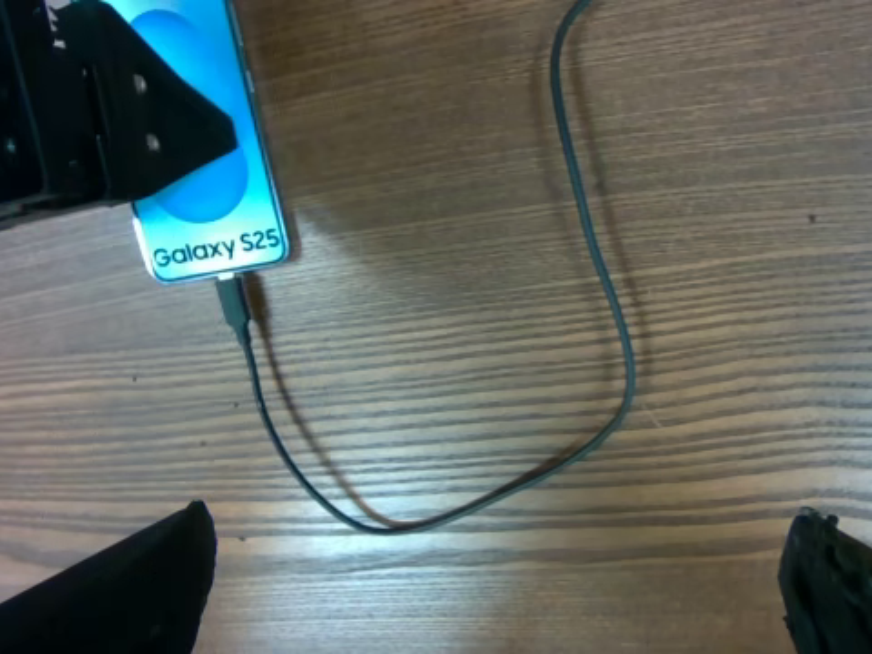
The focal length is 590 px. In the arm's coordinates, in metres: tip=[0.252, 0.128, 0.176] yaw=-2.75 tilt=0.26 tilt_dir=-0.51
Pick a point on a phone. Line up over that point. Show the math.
Phone: at (208, 226)
Going straight down, the gripper lands at: (566, 310)
Offset right in the picture ≈ -0.175 m
Offset up in the picture ≈ 0.037 m
Picture right, in the arm's axes = (cos(yaw), sin(yaw)) = (cos(-2.75), sin(-2.75)) = (-0.924, -0.382)
Picture up, in the arm's axes = (-sin(yaw), cos(yaw)) = (0.382, -0.924)
Move = offset right × picture right + offset up × picture up = -0.175 × (-0.924, -0.382) + 0.037 × (0.382, -0.924) = (0.176, 0.033) m
New position = tip + move = (0.252, 0.128) + (0.176, 0.033) = (0.428, 0.161) m
Length of the move = √(0.176² + 0.033²) = 0.179 m
Lined up before moving (within 0.02 m)? 0.179 ≥ 0.02, so no
